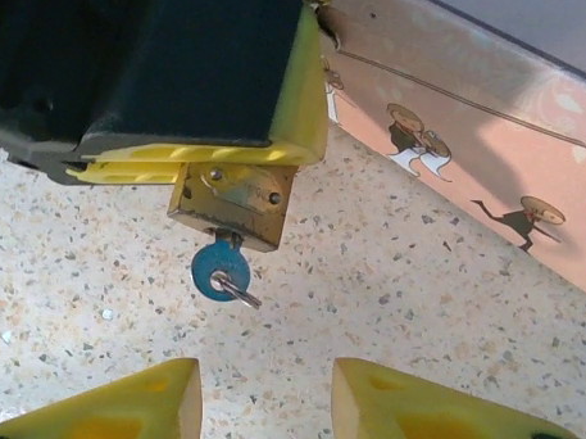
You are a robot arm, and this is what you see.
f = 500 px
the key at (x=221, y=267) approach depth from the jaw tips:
4.0 centimeters
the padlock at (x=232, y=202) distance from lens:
12.4 centimeters
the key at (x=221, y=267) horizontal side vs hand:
left
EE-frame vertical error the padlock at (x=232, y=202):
1.6 centimeters up
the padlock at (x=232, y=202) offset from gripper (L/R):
0.8 centimeters to the left
